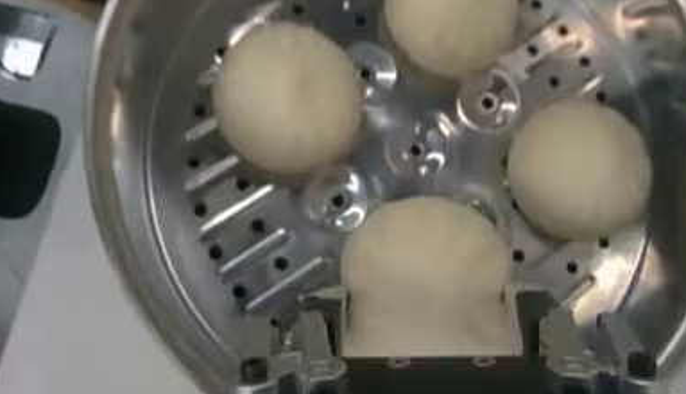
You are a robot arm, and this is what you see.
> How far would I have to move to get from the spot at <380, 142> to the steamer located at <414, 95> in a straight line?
About 0.034m
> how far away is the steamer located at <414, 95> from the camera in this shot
About 0.334m
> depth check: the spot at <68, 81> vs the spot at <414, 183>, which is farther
The spot at <68, 81>
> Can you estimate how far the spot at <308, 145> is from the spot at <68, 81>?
About 0.909m
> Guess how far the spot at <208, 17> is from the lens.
About 0.328m
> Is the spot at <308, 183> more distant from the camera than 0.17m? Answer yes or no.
Yes
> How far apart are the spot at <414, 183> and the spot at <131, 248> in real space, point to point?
About 0.147m
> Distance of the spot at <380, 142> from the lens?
About 0.328m
